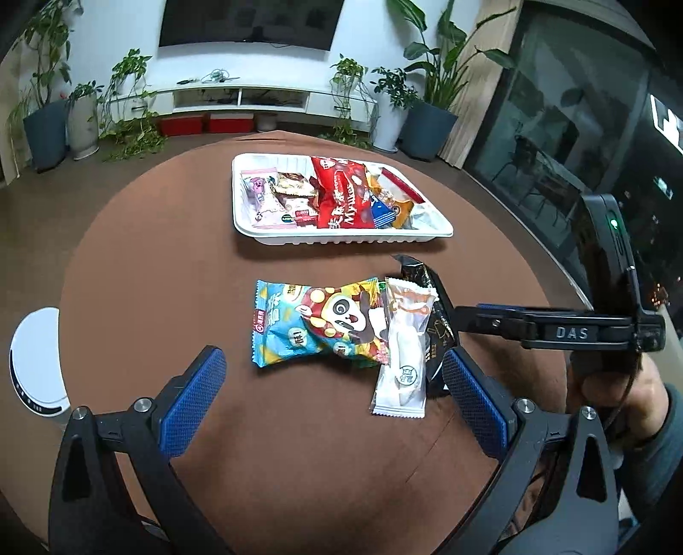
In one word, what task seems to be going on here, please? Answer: Sorting
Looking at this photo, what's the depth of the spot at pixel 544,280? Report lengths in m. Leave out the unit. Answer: 1.407
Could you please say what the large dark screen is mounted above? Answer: A long white console
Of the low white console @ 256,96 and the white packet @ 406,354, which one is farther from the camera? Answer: low white console
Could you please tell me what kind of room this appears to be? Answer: A living room
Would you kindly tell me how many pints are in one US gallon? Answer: Eight pints
